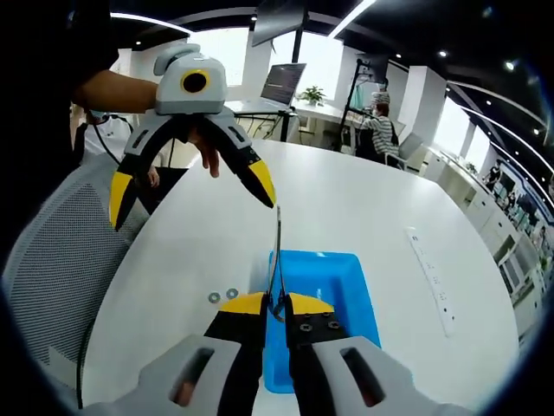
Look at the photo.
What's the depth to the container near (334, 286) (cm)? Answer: 24.7 centimetres
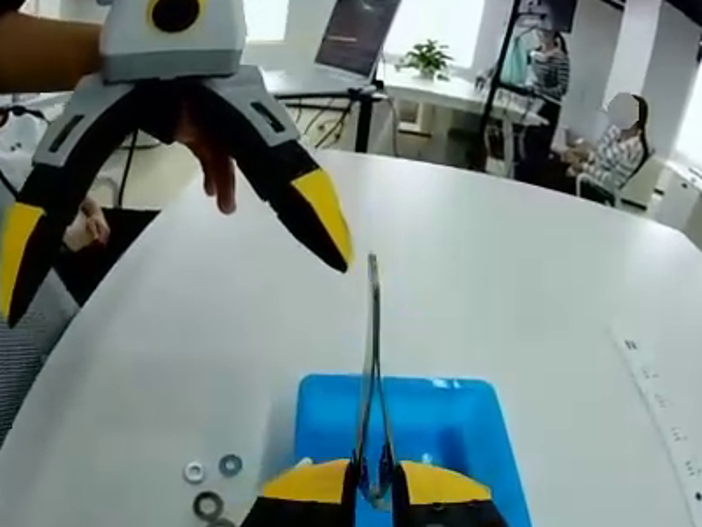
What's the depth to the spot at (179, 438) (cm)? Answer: 21.3 centimetres
